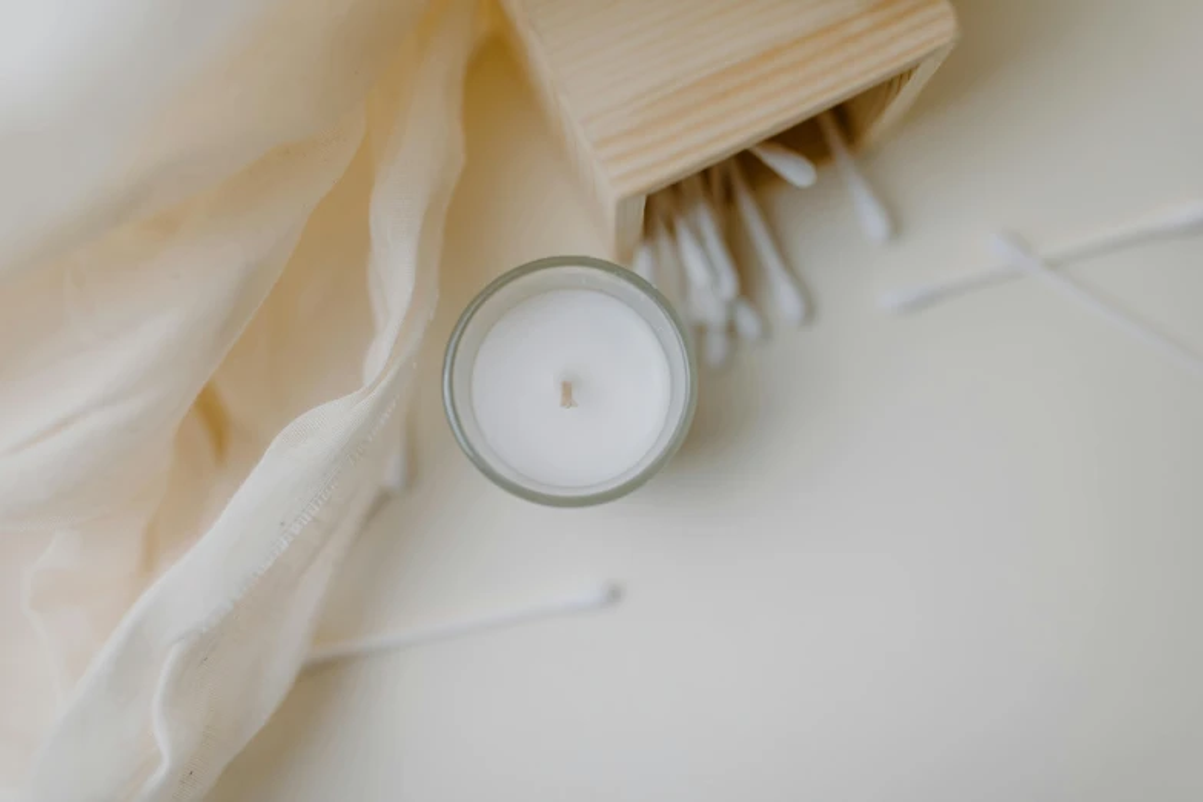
- depth of the glass rim
- Roughly 30.0 cm
- In this picture, how far from the camera is the cotton swab tip at (785, 163)?
- Roughly 30.5 cm
- Work out which of the spot at pixel (5, 175) and the spot at pixel (942, 395) is closer to the camera.
- The spot at pixel (5, 175)
- How far is the glass candle holder from me, looking through this camera?
- Roughly 30.5 cm
- Distance of the cotton swab tip at (785, 163) relative to the glass rim at (621, 277)?
- Roughly 3.8 cm
